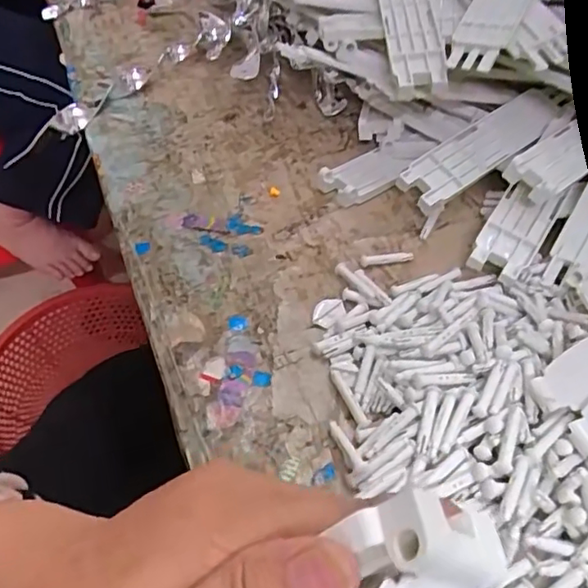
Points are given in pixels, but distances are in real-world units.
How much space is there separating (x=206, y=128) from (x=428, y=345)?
30.0cm

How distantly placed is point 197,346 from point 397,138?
0.261 m

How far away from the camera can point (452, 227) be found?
470 mm

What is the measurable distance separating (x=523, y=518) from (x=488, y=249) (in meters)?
0.195

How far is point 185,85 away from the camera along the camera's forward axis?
603 millimetres

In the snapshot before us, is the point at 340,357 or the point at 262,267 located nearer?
the point at 340,357

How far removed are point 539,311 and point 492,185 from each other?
14.4 cm

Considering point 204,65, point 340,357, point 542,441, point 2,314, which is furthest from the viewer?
point 2,314

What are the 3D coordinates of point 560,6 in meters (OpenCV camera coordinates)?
(0.244, -0.263, 0.545)

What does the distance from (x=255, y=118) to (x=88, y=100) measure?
0.157 m

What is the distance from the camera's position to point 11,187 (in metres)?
0.927

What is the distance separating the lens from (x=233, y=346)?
37.6cm

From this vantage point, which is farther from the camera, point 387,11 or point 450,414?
point 387,11

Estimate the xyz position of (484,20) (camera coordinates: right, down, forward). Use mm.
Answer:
(140, -201, 439)

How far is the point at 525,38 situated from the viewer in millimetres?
425

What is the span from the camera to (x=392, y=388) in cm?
35.1

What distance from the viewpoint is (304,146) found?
53.3 centimetres

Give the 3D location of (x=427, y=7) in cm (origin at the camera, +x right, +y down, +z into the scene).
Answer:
(11.0, -23.6, 49.2)

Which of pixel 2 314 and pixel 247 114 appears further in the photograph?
pixel 2 314

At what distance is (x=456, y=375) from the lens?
34.7 centimetres

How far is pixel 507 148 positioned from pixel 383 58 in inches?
4.86

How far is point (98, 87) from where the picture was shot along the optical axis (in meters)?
0.571

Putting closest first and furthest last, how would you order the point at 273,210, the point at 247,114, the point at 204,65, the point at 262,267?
1. the point at 262,267
2. the point at 273,210
3. the point at 247,114
4. the point at 204,65
